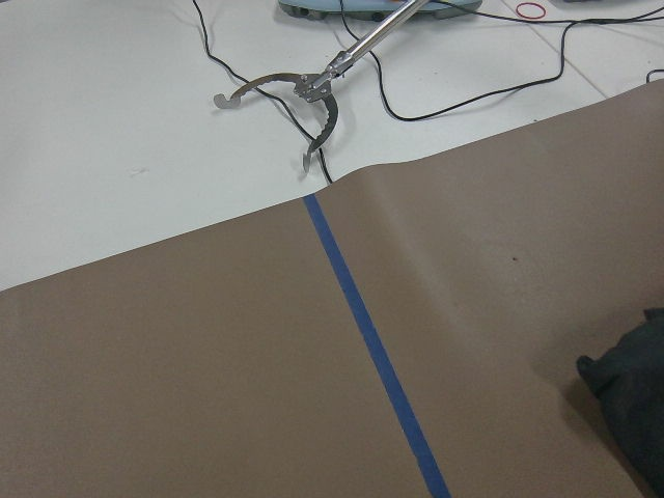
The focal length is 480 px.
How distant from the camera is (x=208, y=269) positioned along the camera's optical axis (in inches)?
14.19

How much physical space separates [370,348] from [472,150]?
0.650 ft

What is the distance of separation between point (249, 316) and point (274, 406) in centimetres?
6.6

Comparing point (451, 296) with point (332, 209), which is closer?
point (451, 296)

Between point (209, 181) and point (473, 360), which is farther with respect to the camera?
point (209, 181)

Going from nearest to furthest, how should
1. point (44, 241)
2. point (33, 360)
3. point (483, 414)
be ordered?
point (483, 414), point (33, 360), point (44, 241)

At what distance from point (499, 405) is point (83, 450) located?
256 mm

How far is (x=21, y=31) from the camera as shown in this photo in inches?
29.22

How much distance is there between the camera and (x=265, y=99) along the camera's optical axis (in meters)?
0.623

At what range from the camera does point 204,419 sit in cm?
30.0

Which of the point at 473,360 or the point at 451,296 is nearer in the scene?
the point at 473,360

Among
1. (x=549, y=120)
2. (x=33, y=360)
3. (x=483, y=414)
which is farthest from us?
(x=549, y=120)

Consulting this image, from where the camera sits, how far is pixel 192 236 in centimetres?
37.8

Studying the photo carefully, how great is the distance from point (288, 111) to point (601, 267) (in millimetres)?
406

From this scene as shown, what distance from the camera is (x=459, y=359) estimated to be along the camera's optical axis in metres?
0.311

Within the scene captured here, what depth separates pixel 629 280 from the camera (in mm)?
335

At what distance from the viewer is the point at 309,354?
1.048ft

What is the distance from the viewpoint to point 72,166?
1.879 ft

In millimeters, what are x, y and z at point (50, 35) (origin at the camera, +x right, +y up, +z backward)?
(-430, 330, -732)

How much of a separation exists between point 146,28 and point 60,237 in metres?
0.389

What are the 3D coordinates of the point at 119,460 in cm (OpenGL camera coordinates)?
(-12.8, -12.6, -29.0)

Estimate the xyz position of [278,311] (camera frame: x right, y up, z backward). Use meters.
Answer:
(-0.038, -0.042, -0.338)
